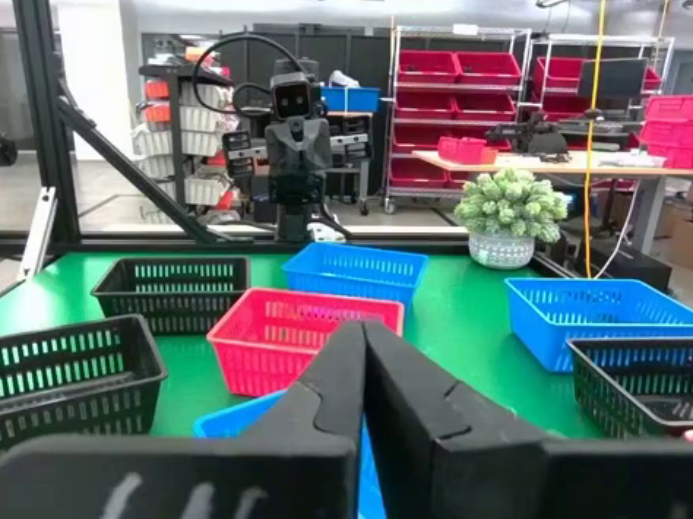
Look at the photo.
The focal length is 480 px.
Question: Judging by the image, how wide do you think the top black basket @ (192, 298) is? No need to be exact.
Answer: 5in

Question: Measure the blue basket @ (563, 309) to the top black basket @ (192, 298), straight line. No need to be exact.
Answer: 16in

